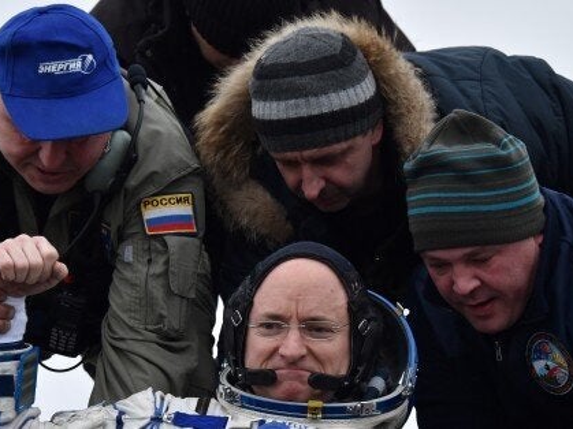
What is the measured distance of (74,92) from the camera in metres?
4.57

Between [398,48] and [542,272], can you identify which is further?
[398,48]

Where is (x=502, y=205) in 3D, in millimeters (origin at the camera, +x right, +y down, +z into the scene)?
(522, -21, 4244)

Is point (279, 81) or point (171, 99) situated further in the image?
point (171, 99)

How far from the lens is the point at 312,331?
14.2 feet

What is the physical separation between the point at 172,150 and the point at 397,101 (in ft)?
2.06

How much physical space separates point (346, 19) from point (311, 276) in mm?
1060

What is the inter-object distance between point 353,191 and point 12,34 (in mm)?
992

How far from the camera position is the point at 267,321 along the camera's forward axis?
4347 millimetres

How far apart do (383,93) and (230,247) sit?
63 cm

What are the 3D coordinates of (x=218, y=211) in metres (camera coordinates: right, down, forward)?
(-0.19, -0.01, 4.97)

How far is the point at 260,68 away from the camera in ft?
15.5

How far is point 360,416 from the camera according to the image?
426cm

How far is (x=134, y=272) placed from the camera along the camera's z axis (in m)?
4.74

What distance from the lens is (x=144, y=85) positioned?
192 inches

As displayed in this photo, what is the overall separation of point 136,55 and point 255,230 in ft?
2.98

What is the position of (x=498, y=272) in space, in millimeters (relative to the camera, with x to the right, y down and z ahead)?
(515, 141, 4271)

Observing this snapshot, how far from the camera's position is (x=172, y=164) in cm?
479

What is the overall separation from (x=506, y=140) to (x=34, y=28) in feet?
4.16

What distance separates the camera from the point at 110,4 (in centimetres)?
567

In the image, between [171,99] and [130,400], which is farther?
[171,99]
